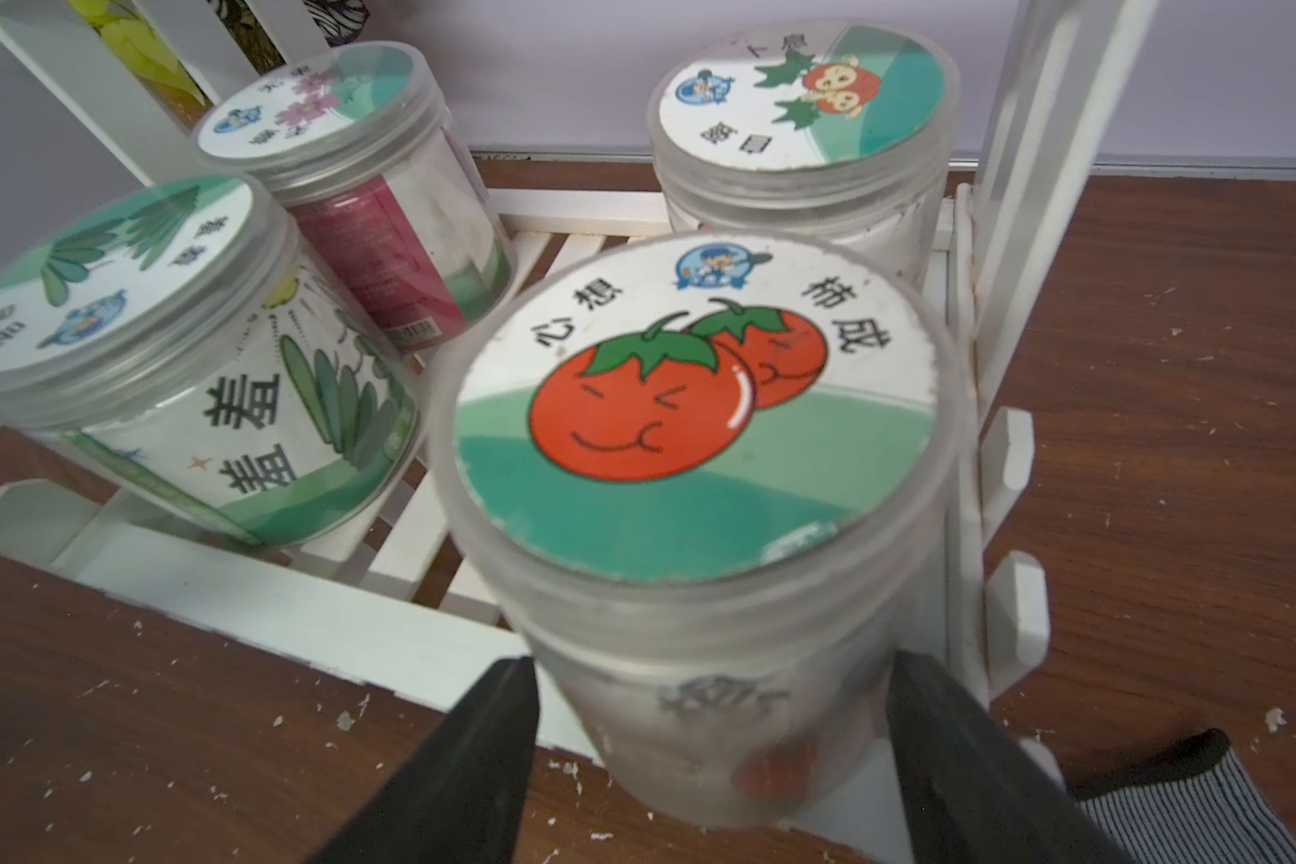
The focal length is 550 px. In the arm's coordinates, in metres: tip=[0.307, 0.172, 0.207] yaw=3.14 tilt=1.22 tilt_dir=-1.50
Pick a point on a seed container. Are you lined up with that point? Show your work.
Seed container: at (689, 409)
Where the gripper would land if lowered vertically: (791, 835)
Gap right in the picture ≈ 0.003 m
Gap up in the picture ≈ 0.024 m
Picture right, in the arm's axes = (cos(yaw), sin(yaw)) = (cos(3.14), sin(3.14)) = (-1.000, 0.002)
Picture up, in the arm's axes = (-sin(yaw), cos(yaw)) = (-0.002, -1.000)
Move = gap right × picture right + gap up × picture up = 0.003 × (-1.000, 0.002) + 0.024 × (-0.002, -1.000) = (-0.003, -0.024) m
Target = tip + move = (0.307, 0.172) + (-0.003, -0.024) = (0.304, 0.148) m
Distance to move = √((-0.003)² + (-0.024)²) = 0.024 m
Lined up (within 0.02 m)? 0.024 ≥ 0.02, so no
